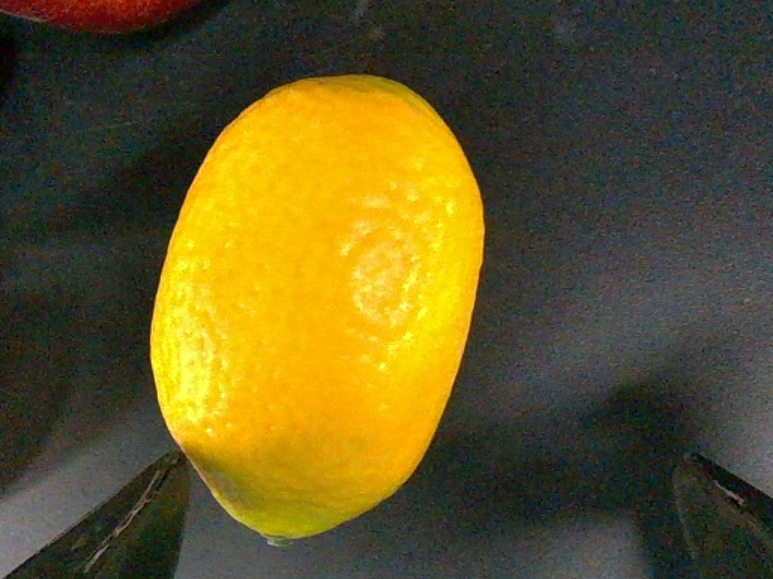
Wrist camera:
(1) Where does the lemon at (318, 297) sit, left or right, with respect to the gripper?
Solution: left
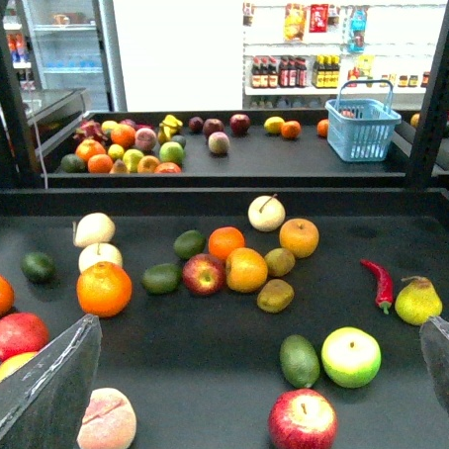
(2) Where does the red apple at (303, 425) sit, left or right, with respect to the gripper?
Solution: right
